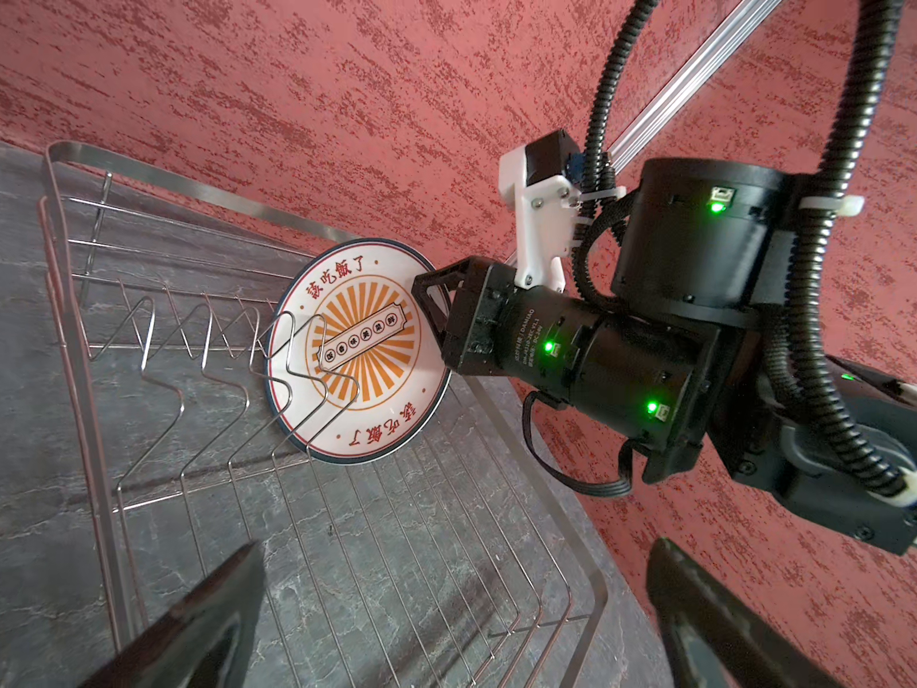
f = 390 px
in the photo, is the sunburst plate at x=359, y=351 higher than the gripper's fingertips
Yes.
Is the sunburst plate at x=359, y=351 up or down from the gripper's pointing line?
Down.
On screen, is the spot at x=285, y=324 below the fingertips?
No.
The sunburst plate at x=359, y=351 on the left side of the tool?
Yes.
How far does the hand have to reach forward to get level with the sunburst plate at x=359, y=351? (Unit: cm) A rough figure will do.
About 23 cm.
